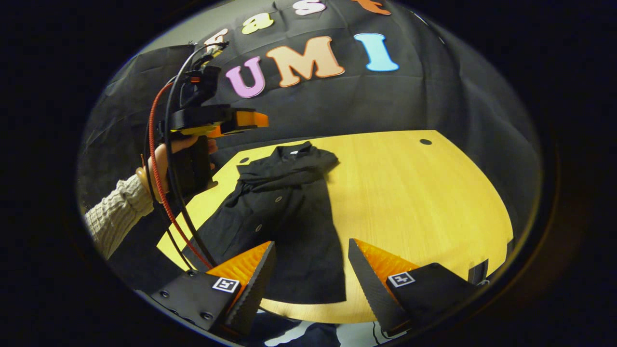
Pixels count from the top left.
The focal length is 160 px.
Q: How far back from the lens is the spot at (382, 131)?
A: It's about 69.4 cm away.
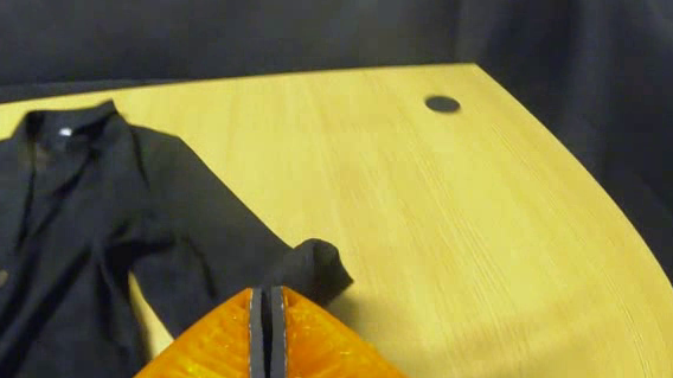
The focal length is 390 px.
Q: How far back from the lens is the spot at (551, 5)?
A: It's about 63.5 cm away.
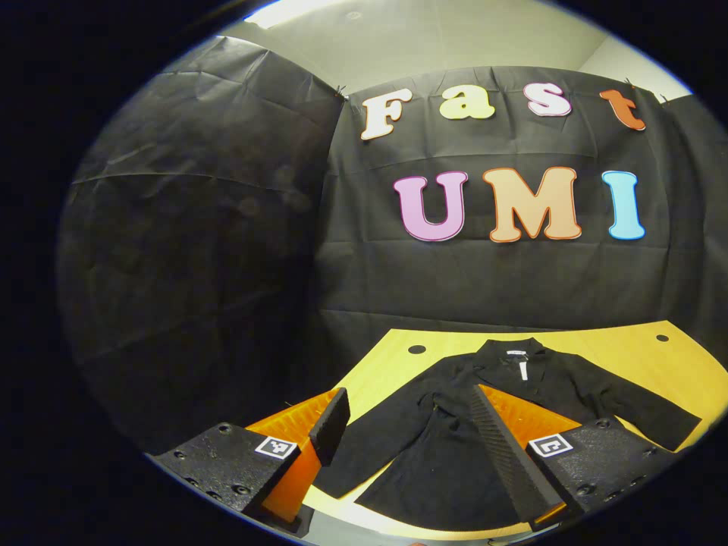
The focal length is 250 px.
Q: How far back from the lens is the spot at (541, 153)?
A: It's about 56.7 cm away.
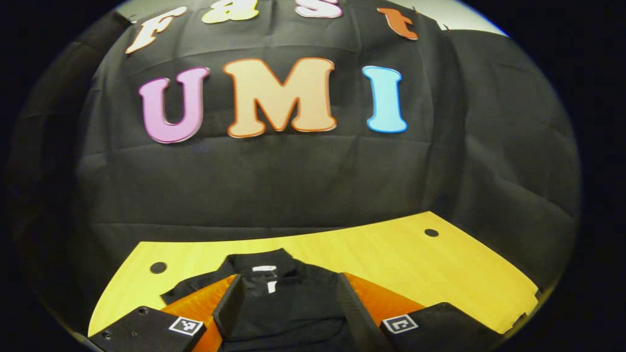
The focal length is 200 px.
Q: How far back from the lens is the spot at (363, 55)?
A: It's about 53.1 cm away.
